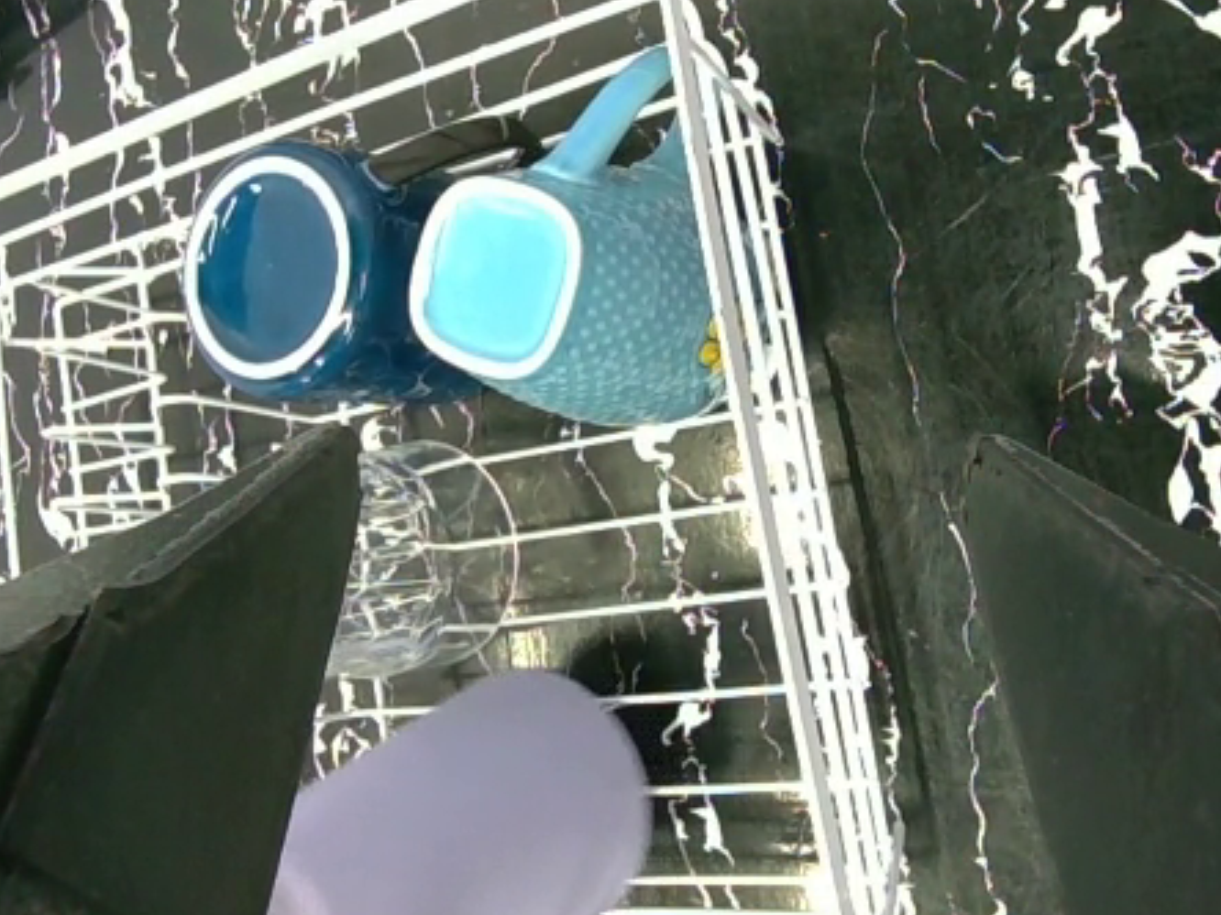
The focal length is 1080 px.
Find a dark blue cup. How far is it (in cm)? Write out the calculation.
Location: (303, 232)
Endpoints: (355, 395), (359, 153)
Span in pixels = sqrt((359 - 355)^2 + (395 - 153)^2) = 242 px
Real span: about 7.6 cm
Distance = focal length * real span / span in pixels = 1080 * 7.6 / 242 = 33.9 cm
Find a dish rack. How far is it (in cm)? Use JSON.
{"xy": [78, 416], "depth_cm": 53.7}
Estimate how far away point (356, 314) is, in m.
0.32
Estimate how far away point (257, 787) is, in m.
0.11
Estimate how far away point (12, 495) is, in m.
0.56
